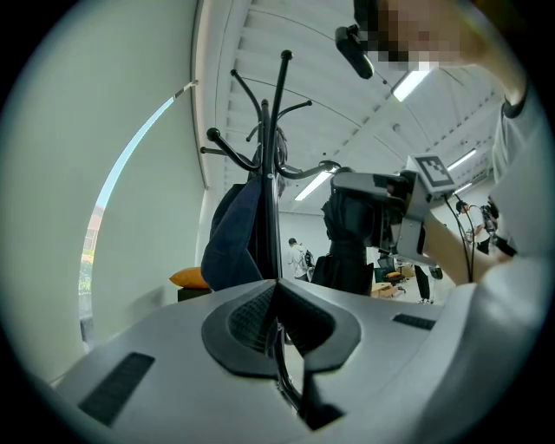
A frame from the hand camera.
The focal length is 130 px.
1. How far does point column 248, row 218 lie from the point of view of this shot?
About 18cm
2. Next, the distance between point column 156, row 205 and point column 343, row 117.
About 228cm
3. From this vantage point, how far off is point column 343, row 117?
About 140cm
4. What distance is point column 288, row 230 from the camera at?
About 356cm
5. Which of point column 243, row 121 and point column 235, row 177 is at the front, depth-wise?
Point column 243, row 121
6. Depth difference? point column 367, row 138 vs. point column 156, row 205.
About 79cm
